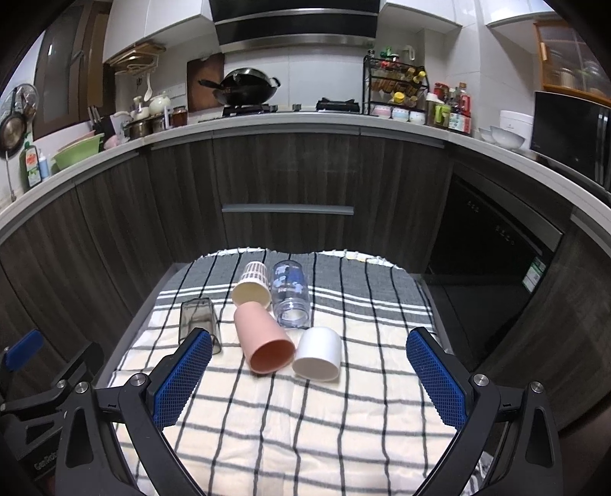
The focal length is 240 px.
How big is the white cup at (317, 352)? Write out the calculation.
Physical span ≈ 6.0 cm
Endpoints: (296, 350), (341, 356)
Span in the image = √((341 − 296)² + (356 − 350)²) = 45 px
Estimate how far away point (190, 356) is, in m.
0.085
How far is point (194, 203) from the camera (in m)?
0.974
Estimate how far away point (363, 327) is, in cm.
40.0
